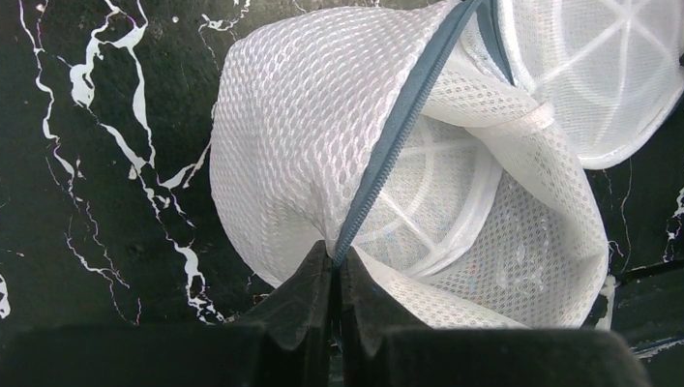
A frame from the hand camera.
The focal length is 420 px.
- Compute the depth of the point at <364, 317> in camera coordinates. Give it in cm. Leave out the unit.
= 8.2
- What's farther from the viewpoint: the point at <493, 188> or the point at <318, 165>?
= point at <493, 188>
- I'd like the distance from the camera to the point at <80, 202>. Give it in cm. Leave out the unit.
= 22.4
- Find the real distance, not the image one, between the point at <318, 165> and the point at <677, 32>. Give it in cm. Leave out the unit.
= 24.4
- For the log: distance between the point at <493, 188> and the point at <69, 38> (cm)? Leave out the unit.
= 23.9
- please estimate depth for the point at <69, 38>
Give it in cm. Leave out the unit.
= 20.5
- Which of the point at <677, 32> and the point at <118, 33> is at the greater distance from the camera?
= point at <677, 32>
